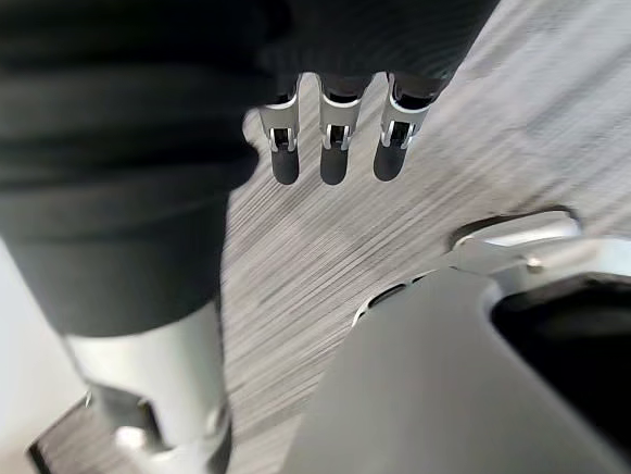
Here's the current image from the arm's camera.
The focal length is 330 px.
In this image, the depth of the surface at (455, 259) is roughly 19.3 cm.
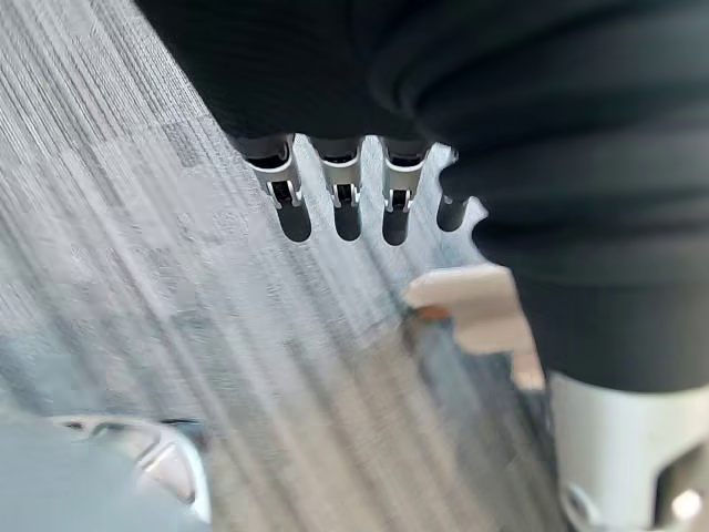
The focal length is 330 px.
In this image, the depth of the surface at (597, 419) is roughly 6.8 cm.
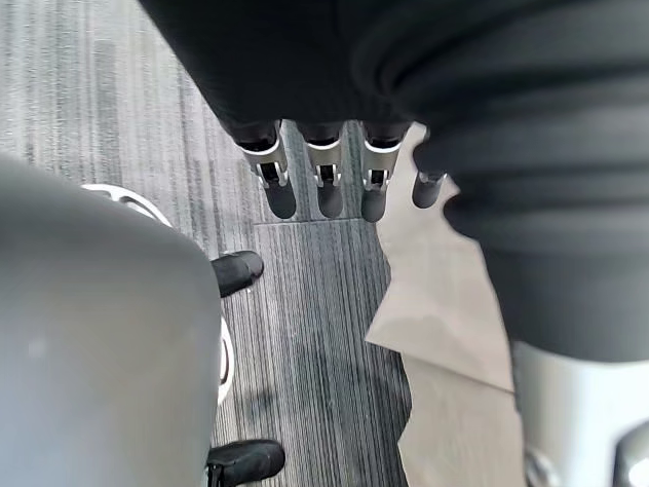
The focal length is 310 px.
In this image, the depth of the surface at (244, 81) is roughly 7.7 cm.
